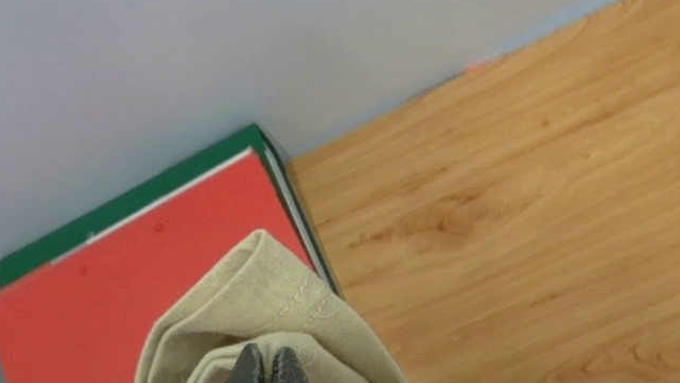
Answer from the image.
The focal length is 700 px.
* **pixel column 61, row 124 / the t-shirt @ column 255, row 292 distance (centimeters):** 52.3
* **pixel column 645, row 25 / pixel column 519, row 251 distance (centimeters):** 27.0
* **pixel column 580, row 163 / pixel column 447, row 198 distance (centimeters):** 12.2
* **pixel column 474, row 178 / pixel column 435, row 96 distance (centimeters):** 11.0
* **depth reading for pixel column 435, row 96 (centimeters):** 75.2
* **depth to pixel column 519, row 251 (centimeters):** 63.7
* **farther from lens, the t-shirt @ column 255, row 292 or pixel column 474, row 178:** pixel column 474, row 178
